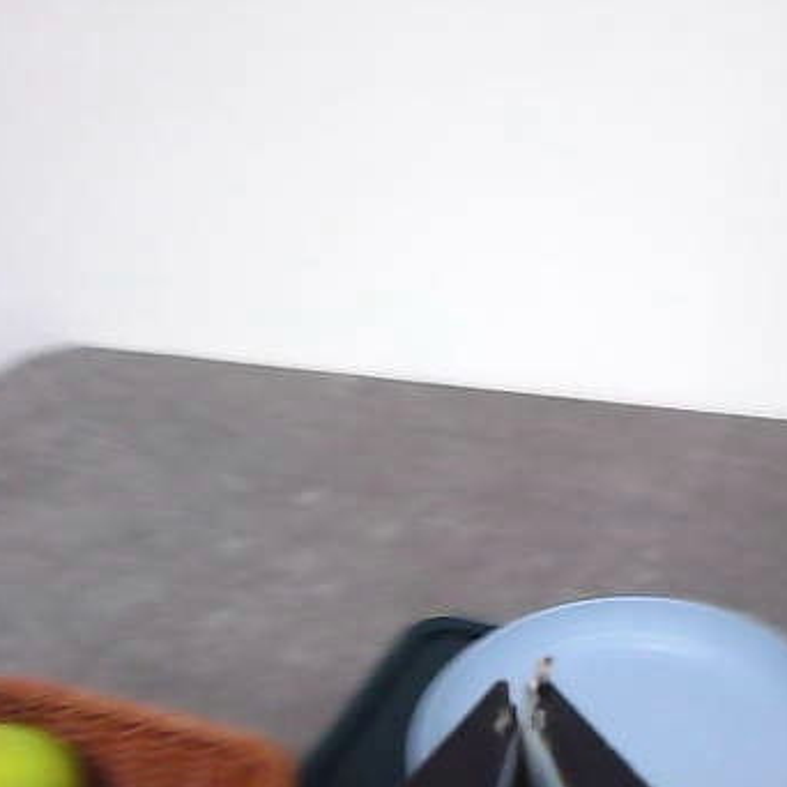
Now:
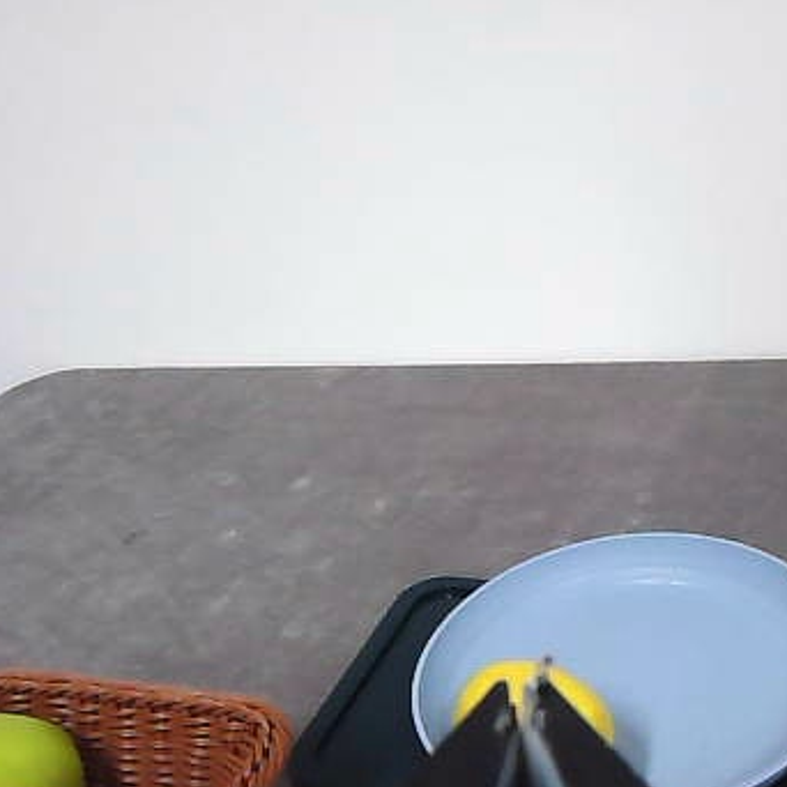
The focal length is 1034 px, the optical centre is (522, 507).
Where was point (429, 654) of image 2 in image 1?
[431, 700]
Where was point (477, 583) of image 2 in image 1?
[483, 628]
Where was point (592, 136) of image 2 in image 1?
[638, 183]
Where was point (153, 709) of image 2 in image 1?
[152, 736]
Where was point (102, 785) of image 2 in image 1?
out of view
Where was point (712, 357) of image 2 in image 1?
[731, 412]
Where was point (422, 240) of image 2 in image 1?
[454, 263]
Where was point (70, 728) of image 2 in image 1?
[68, 745]
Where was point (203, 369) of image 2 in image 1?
[218, 363]
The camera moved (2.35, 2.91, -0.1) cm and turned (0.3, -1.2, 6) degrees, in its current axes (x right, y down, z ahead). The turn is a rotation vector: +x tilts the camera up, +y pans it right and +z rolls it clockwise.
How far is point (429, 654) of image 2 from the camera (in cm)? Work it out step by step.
Match in image 1: (431, 700)
Lens distortion: small
With the camera's turn undone = (431, 700) rotated by (-0.3, 1.2, -6) degrees = (474, 713)
Shift in y = 713 − 654 = 59 px
Pixels from centre = 713 − 507 = 206 px
Depth = (focal length × move down − pixels from centre × move ahead) / shift = (1034 × 2.91 − 206 × (-0.1)) / 59 = (3008.94 − (-20.6)) / 59 = 3029.54 / 59 = 51.3 cm
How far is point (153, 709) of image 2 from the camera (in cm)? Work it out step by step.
Match in image 1: (152, 736)
Lens distortion: small
With the camera's turn undone = (152, 736) rotated by (-0.3, 1.2, -6) degrees = (202, 776)
Shift in y = 776 − 709 = 67 px
Pixels from centre = 776 − 507 = 269 px
Depth = (focal length × move down − pixels from centre × move ahead) / shift = (1034 × 2.91 − 269 × (-0.1)) / 67 = (3008.94 − (-26.9)) / 67 = 3035.84 / 67 = 45.3 cm
